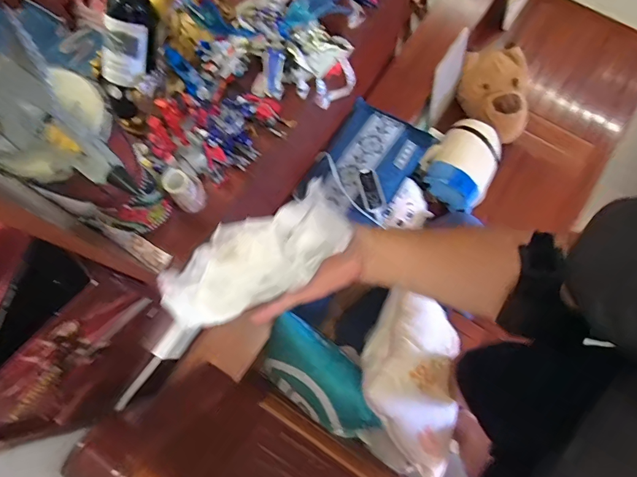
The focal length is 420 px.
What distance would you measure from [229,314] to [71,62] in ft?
6.866

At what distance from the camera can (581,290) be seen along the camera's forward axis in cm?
35.6

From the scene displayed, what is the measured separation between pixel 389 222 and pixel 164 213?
0.670 m

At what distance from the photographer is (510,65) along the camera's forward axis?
1.343m

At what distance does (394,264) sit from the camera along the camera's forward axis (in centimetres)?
42.3

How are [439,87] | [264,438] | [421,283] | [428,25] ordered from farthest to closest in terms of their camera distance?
[428,25] → [439,87] → [264,438] → [421,283]

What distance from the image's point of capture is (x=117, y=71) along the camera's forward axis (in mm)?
721

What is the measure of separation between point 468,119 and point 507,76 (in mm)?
225

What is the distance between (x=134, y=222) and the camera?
2.313 feet

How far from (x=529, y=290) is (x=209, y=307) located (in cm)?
29.5

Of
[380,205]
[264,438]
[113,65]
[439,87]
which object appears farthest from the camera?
[439,87]

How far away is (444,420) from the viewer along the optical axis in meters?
0.934

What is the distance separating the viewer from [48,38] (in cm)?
198.2

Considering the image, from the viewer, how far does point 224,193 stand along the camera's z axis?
0.792 m

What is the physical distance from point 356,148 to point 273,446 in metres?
0.768

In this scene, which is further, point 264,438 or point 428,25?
point 428,25

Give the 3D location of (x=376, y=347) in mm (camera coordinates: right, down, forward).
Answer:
(135, 255, 969)

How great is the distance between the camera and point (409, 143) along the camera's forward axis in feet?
3.721

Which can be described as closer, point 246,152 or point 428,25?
point 246,152

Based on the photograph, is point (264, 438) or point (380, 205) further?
point (380, 205)

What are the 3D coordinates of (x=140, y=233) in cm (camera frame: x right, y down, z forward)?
(-31.6, -0.9, 74.0)

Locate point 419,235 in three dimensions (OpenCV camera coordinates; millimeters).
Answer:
(101, -3, 418)

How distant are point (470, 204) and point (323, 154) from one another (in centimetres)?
49.8
